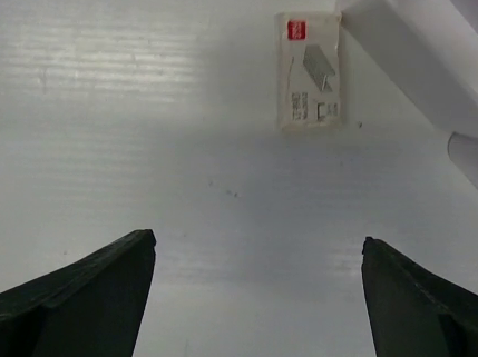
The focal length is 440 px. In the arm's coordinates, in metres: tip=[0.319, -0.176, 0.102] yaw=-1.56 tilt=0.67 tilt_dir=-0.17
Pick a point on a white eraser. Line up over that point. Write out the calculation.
White eraser: pixel (309, 36)
Spot straight below the gripper: (238, 190)
Error right in the image: about 0.032 m
Error up in the image: about 0.077 m
Image right, in the arm's axes = (cos(yaw), sin(yaw)) = (cos(-1.56), sin(-1.56)) = (0.011, -1.000)
Image up, in the arm's axes = (-sin(yaw), cos(yaw)) = (1.000, 0.011)
Move = error right * image right + error up * image up = 0.032 * (0.011, -1.000) + 0.077 * (1.000, 0.011) = (0.077, -0.031) m
Goal = tip + move = (0.319, -0.176) + (0.077, -0.031) = (0.396, -0.207) m
Length of the move = sqrt(0.077^2 + (-0.031)^2) = 0.083 m
Lined up before the move (within 0.02 m)? 0.083 >= 0.02, so no
